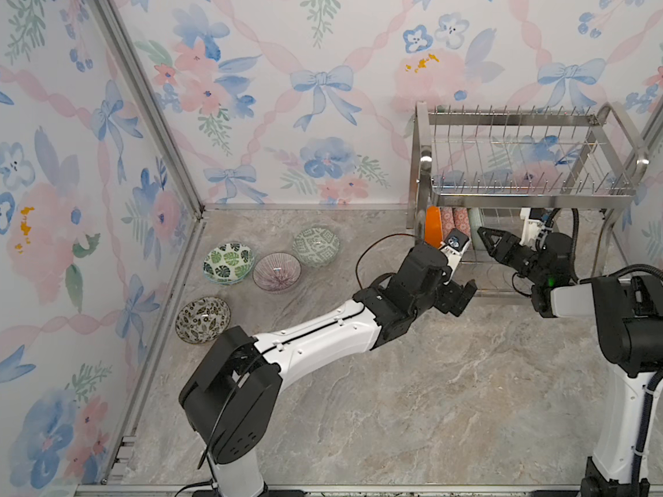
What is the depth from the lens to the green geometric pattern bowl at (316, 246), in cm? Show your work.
Edges: (301, 260), (331, 231)
Real size ~ 10.8 cm
Size in the image = sqrt((331 - 301)**2 + (260 - 231)**2) = 42 px
Focal length ~ 430 px
Distance = focal length * real size / size in the image = 430 * 10.8 / 42 = 110.6 cm
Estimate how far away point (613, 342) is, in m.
0.596
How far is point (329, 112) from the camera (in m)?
1.044
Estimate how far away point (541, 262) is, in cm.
86.8
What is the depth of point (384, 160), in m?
1.147
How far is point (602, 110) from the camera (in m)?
0.886
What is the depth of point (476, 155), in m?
1.143
